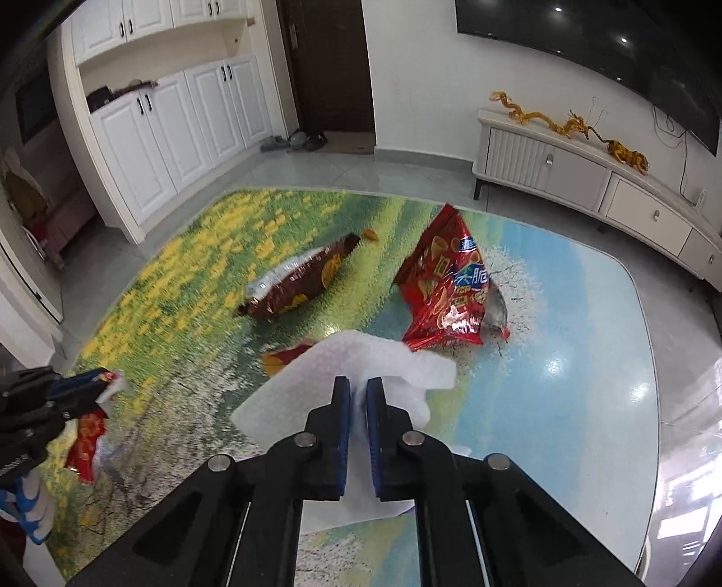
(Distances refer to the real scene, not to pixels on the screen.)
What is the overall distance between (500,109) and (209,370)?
4.968 feet

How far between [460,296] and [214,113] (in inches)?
86.12

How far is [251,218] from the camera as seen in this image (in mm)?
315

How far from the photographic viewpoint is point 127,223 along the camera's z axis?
1190 millimetres

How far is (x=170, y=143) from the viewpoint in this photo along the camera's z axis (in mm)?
1221

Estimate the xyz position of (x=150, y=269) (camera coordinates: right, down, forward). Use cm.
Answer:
(-27.0, -5.9, 28.7)

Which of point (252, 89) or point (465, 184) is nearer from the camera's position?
point (465, 184)

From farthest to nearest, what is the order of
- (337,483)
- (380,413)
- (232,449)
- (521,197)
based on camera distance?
(521,197)
(232,449)
(380,413)
(337,483)

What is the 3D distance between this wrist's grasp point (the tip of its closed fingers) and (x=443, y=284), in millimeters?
74

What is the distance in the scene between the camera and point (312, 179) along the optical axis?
1.431 m

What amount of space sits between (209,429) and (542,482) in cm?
21.3

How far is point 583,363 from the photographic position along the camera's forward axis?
5.99 inches

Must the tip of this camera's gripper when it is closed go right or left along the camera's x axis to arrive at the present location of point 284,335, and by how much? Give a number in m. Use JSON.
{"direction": "left", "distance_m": 0.054}

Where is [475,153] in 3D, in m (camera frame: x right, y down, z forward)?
(0.635, -0.859, 1.205)

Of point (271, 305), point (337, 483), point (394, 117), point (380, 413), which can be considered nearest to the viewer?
point (337, 483)

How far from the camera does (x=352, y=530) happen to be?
0.376 ft

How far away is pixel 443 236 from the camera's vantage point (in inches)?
5.78

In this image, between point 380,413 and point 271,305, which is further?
point 271,305

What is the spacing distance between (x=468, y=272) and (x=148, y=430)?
0.251 meters

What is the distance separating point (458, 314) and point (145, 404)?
24.3 centimetres

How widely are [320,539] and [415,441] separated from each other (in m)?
0.099

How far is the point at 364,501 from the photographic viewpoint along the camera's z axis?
0.103m

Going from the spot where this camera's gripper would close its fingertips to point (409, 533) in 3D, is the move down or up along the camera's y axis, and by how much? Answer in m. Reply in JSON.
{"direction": "down", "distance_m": 0.078}

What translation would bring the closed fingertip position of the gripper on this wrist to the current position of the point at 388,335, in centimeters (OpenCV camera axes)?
(2.1, -2.2, 6.0)

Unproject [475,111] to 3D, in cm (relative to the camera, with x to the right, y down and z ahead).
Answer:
(59.1, -101.1, 101.6)

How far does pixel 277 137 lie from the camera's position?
78.28 inches
